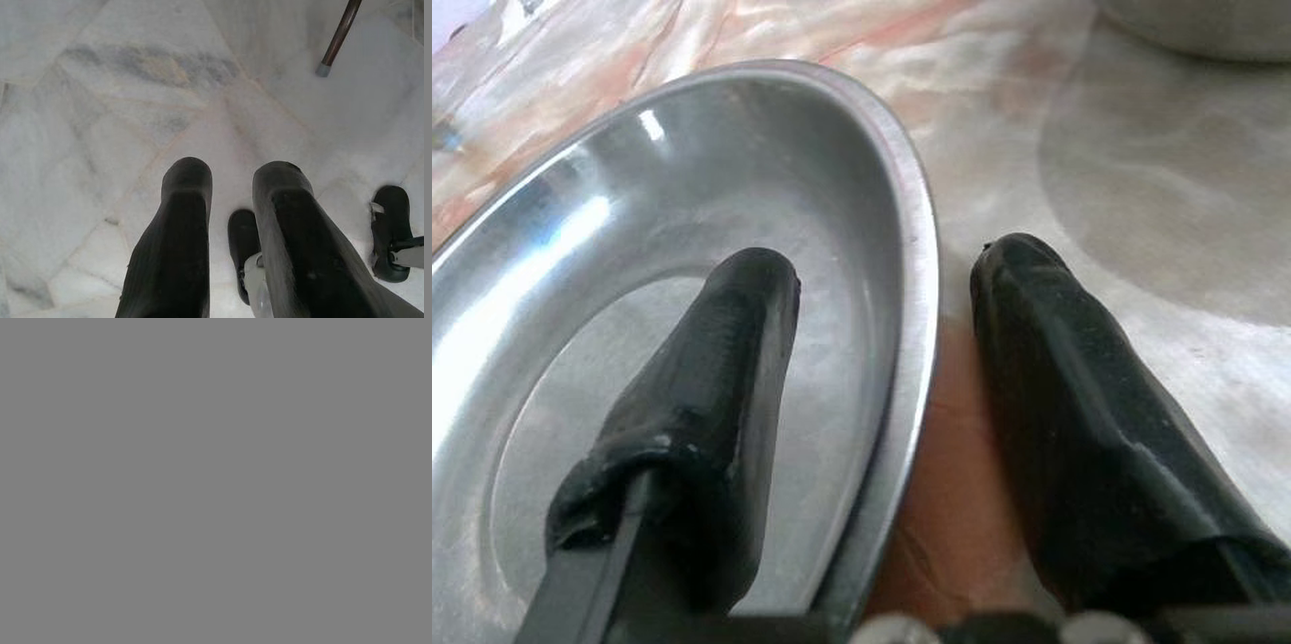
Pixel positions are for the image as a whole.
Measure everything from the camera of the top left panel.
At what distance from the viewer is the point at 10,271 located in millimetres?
641

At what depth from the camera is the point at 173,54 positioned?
0.631 meters

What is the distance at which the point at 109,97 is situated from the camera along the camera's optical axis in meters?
0.636

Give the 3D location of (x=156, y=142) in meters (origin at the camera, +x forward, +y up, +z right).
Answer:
(0.630, 0.033, -0.118)

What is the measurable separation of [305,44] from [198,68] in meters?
0.227

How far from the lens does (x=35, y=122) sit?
644 mm

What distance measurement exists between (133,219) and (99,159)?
147 mm

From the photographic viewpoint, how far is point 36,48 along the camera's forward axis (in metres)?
0.646

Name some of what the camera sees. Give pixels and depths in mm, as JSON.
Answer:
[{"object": "floor tiles", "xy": [82, 94], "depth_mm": 639}]

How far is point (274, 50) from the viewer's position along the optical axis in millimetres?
623

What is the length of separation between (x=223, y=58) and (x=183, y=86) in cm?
10.3

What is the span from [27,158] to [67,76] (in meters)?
0.196

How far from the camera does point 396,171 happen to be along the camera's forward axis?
2.017 ft

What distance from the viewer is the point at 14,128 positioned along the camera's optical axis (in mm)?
647

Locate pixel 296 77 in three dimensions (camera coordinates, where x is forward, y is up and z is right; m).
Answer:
(0.621, 0.168, 0.173)
